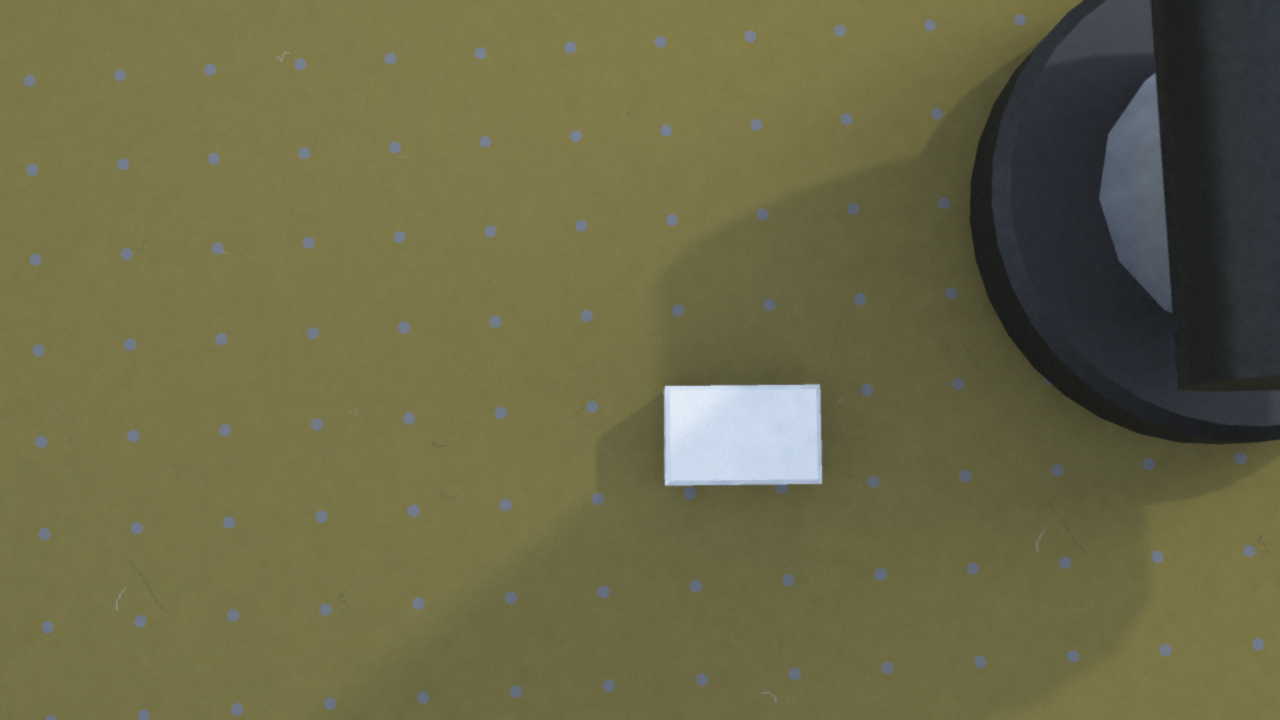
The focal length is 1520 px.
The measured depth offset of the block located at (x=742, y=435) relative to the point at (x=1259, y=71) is 117 millimeters.
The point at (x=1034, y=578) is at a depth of 427 millimeters.
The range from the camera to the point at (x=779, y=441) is 403 millimeters.
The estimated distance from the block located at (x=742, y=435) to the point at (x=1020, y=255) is 87 millimeters.
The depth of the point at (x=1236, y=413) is 395 millimeters.
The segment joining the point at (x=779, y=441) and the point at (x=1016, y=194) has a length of 90 millimeters.
